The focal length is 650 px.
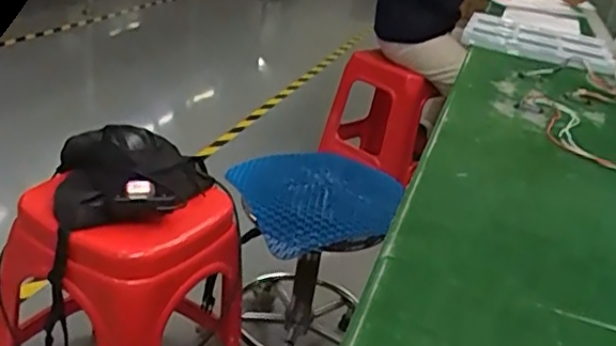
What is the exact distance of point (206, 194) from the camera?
1.103m

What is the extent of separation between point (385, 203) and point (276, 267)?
0.290 m

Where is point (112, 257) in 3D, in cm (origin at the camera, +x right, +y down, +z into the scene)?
(-29.0, 12.6, 96.5)

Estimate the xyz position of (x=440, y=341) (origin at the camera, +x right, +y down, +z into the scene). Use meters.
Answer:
(0.097, 0.124, 0.478)

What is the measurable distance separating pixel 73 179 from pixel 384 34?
1422mm

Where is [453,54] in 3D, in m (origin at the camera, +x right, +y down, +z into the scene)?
(0.451, -0.365, 2.008)

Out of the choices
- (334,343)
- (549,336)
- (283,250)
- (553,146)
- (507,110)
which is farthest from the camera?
(334,343)

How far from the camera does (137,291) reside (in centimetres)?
98.2

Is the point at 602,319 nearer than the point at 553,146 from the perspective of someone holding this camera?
Yes

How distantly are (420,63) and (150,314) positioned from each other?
1484 mm

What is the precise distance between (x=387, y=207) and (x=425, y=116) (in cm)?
110.1

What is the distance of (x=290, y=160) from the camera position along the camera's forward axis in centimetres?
138.4

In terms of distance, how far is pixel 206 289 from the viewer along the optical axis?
1.304 metres

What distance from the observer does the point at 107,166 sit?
110.0 cm

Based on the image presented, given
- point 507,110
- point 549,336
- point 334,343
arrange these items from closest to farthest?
point 549,336, point 507,110, point 334,343

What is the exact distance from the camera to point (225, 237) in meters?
1.101

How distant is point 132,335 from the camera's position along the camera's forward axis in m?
0.981

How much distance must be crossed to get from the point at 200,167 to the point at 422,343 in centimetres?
74.3

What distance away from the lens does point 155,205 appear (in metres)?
1.022

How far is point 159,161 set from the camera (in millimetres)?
1138

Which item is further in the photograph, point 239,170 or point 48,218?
point 239,170

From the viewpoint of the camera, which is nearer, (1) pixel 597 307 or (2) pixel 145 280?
(1) pixel 597 307

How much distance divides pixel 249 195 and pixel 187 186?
0.640 feet
